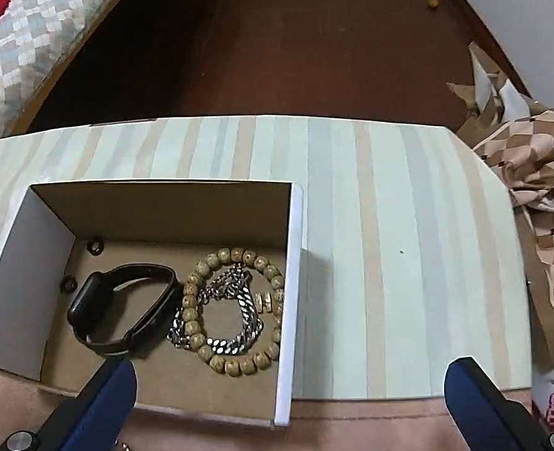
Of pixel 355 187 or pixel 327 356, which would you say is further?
pixel 355 187

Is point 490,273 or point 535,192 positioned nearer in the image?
point 490,273

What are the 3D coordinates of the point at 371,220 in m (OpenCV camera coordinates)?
(0.066, -0.004, 0.262)

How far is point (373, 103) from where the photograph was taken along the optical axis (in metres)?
0.97

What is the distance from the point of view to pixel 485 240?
0.801ft

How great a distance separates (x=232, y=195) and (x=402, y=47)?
3.836 feet

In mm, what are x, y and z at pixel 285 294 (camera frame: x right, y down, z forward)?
(4, 30, 163)

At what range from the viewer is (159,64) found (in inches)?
44.11

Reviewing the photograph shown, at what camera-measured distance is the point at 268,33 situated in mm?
1181

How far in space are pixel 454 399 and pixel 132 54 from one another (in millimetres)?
1376

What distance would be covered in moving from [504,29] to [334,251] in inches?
47.84

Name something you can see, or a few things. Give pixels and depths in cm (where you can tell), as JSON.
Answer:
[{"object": "silver chain", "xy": [231, 321]}, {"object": "black watch", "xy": [120, 309], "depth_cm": 23.6}, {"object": "open cardboard box", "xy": [293, 302], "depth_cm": 16.1}, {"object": "tabletop", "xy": [391, 265], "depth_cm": 24.4}]

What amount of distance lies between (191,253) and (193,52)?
1.09 metres

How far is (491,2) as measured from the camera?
1.02 m

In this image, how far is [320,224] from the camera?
264mm

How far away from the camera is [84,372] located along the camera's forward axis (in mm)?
215

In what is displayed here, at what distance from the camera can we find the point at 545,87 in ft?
2.63

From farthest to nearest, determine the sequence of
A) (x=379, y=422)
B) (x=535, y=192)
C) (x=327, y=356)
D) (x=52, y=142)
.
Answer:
(x=535, y=192) > (x=52, y=142) > (x=327, y=356) > (x=379, y=422)
